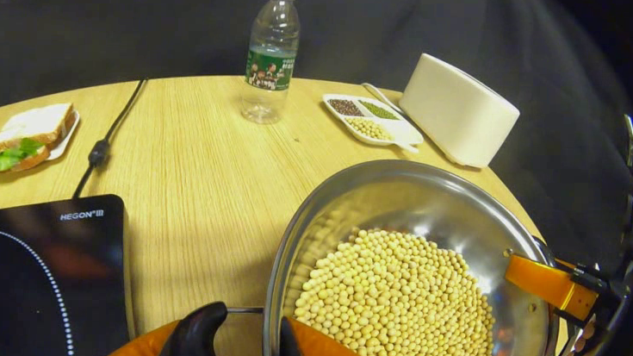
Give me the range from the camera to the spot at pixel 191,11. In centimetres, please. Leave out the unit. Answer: 40.4
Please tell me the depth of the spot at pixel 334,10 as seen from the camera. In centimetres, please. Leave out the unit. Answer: 46.1
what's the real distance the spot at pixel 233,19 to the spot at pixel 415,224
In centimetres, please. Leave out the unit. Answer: 49.9
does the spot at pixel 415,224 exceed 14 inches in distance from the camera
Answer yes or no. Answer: no
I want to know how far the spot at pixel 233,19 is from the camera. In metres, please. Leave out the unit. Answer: 0.441
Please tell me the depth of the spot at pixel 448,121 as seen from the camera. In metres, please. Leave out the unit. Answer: 0.414
